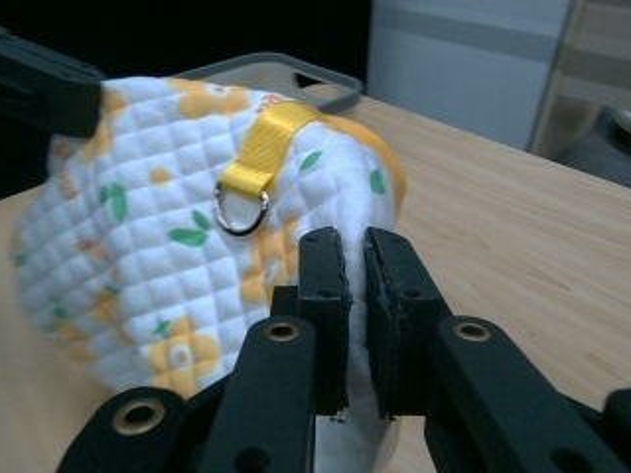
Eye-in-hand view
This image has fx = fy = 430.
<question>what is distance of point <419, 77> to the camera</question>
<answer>146 centimeters.</answer>
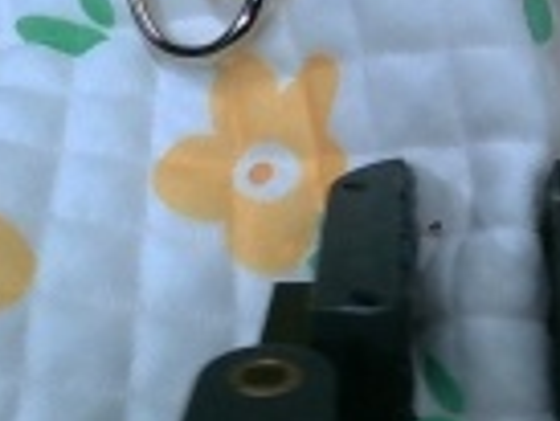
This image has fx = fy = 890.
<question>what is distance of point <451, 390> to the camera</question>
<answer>9 centimeters.</answer>
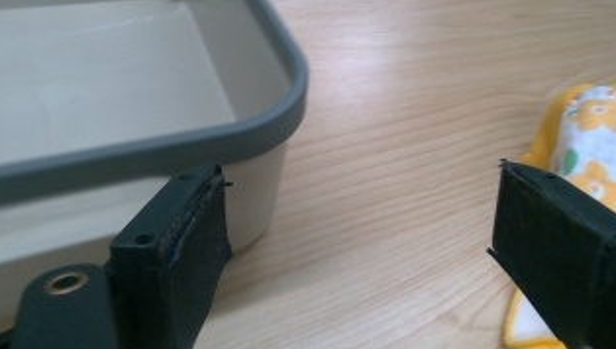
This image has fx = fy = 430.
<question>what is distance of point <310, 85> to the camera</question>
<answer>30 centimeters.</answer>
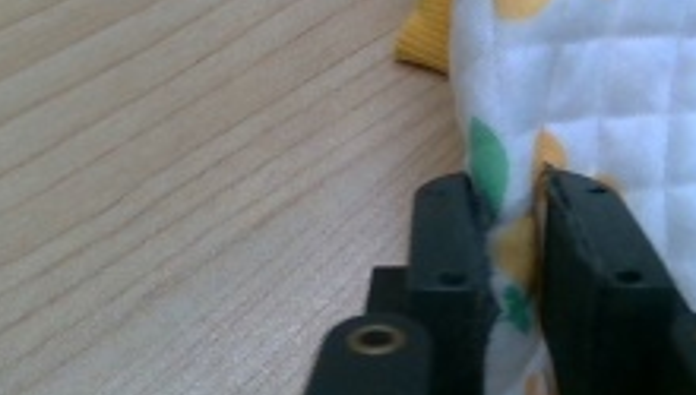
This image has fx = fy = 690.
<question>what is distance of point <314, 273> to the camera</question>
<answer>13 centimeters.</answer>
